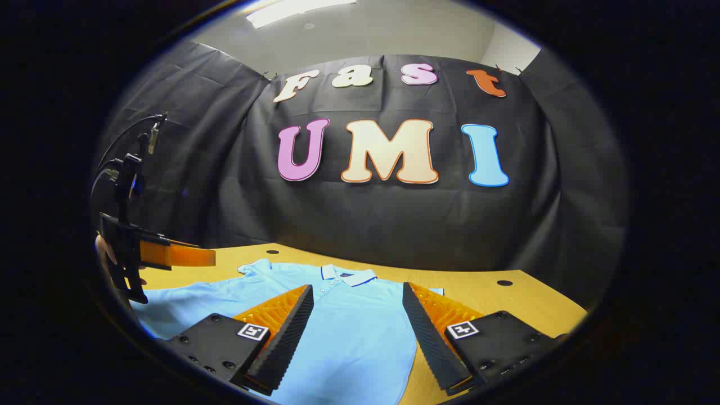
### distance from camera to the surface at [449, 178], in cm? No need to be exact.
About 58 cm from the camera.

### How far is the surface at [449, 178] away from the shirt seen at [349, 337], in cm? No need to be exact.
About 61 cm.

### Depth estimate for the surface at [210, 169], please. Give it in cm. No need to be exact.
About 68 cm from the camera.

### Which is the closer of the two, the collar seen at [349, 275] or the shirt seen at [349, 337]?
The shirt.

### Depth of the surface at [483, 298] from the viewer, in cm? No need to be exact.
That's 32 cm.

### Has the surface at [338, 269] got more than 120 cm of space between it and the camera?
No.

